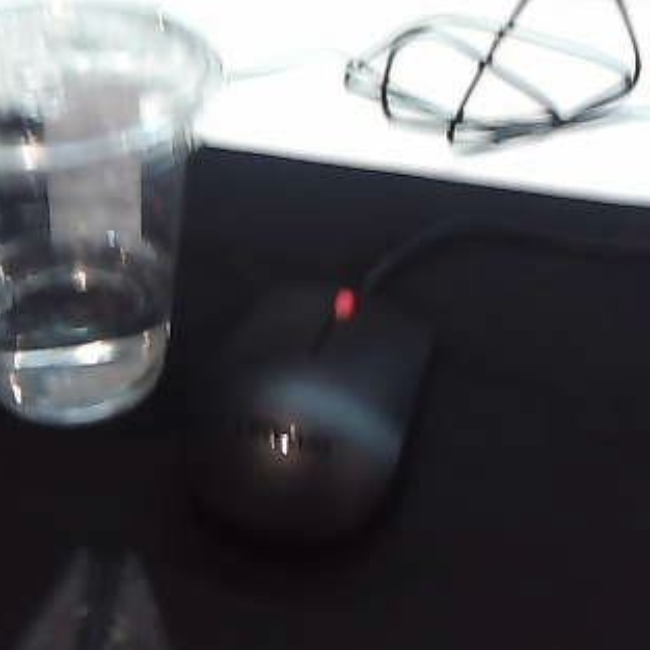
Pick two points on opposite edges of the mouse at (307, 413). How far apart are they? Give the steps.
Physical size ≈ 5.7 cm
Edges: (200, 381), (403, 443)
Size in the image = √((403 - 200)² + (443 - 381)²) = 212 px
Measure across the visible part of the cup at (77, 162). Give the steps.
Physical size ≈ 11.5 cm
Edges: (12, 5), (161, 362)
Size in the image = √((161 - 12)² + (362 - 5)²) = 387 px
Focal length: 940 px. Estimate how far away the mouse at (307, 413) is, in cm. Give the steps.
Distance from the camera = focal length × physical size / size in the image = 940 × 5.7 / 212 = 25.3 cm
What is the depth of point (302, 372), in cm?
26.1
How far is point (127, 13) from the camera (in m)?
0.271
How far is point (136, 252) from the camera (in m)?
0.253
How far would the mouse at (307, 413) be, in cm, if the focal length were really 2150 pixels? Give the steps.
Distance from the camera = focal length × physical size / size in the image = 2150 × 5.7 / 212 = 57.8 cm
